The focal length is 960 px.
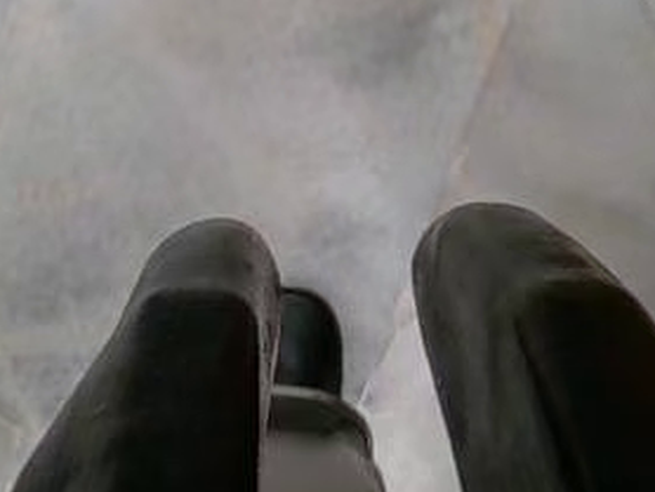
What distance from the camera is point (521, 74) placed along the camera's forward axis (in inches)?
25.15

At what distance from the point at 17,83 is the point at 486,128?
1.044 ft

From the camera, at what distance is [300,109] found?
2.096ft

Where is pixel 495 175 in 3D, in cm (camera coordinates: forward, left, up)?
(64.2, -10.9, 4.7)

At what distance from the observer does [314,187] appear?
2.103 ft

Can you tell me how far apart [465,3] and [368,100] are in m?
0.09

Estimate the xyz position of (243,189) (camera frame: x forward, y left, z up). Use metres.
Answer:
(0.641, 0.058, 0.038)

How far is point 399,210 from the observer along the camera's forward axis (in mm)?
642

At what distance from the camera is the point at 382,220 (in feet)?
2.11

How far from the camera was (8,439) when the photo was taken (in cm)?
64.6

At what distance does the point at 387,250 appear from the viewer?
64.2cm

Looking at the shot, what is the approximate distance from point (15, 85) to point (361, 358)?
0.987 feet

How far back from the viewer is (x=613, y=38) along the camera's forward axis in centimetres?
63.7

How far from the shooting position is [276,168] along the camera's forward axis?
0.64 meters

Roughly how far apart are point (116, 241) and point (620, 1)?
14.51 inches

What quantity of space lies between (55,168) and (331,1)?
218 mm

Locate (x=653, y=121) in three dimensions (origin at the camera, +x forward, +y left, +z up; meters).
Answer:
(0.640, -0.210, 0.081)

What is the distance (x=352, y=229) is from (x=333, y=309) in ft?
0.18
